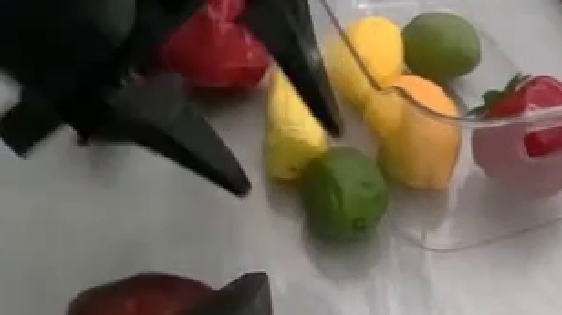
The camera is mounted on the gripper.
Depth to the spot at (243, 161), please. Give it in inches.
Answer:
15.1 inches
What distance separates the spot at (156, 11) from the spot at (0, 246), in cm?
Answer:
17.2 centimetres
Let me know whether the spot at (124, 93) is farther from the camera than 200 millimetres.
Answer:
yes
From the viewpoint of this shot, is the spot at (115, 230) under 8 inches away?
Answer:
no
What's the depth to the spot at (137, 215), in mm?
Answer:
356 millimetres
